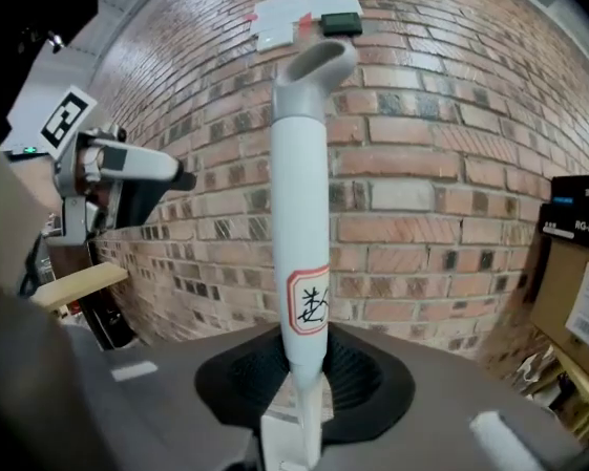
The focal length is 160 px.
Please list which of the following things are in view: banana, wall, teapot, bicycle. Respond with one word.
Wall

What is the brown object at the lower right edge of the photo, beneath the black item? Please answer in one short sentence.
It is a cardboard box.

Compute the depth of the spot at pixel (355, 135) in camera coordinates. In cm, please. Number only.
24.6

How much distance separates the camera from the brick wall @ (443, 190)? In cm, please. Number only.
21.2

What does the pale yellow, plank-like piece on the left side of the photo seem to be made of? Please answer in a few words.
Light-coloured wood

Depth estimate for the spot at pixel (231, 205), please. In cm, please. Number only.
34.8

